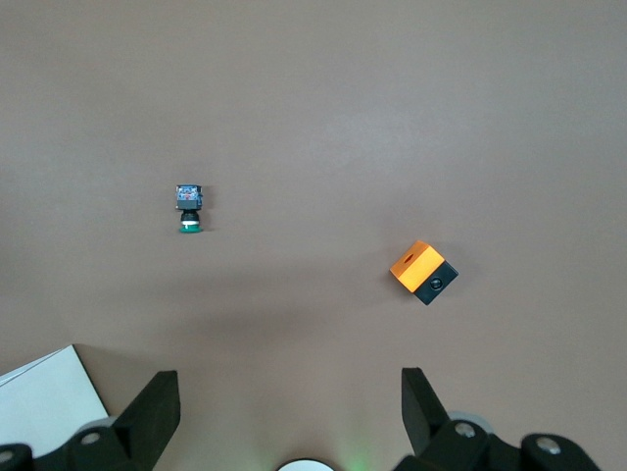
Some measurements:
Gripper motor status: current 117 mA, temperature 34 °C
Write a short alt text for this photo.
Two small objects lie apart on a plain surface in front of a robot's black gripper.
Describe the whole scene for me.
The camera looks at a plain greyish-beige surface with a small orange and black block on the right and a small blue, black and green item on the left. Black gripper parts reach in from the bottom corners. A white, flat-sided object sits at the lower left, and part of a white round shape shows at the bottom edge.
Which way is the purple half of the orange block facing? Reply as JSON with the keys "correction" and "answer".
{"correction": "The other half of the orange block is black, not purple.", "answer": "The black half faces the lower right of the photo."}
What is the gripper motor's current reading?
117 mA
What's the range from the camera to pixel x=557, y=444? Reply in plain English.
Its depth is about 0.094m.
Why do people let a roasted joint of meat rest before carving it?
Resting helps the meat hold on to its juices when it is cut.
